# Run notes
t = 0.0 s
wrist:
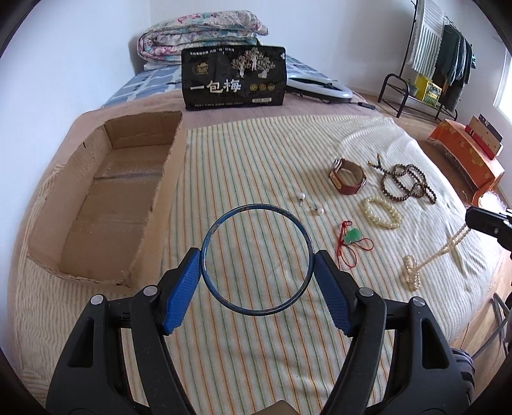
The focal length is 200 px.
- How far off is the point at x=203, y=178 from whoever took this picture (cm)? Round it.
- 26 cm.
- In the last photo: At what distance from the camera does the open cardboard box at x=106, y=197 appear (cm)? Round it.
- 22 cm.
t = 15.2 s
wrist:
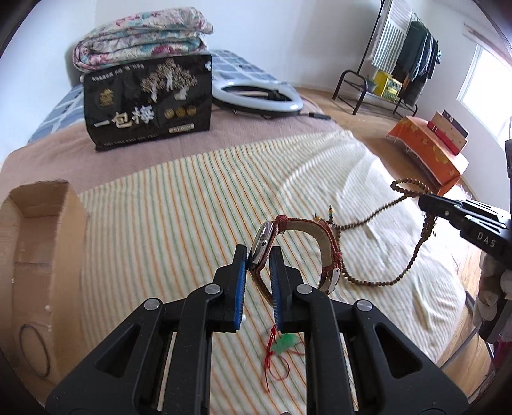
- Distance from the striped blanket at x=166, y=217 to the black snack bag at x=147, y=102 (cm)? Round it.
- 20 cm.
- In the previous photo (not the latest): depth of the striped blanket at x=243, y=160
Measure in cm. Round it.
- 29 cm.
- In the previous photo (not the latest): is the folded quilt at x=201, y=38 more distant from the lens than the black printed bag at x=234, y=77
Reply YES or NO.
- YES.
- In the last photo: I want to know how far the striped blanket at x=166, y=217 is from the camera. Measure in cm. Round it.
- 22 cm.
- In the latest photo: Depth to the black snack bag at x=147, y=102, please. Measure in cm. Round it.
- 26 cm.
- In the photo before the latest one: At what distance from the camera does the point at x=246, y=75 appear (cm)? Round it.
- 37 cm.
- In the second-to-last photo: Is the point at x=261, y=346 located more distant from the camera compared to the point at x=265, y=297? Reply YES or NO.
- NO.
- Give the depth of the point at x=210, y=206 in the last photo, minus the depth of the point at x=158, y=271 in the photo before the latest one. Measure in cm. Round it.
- 8 cm.
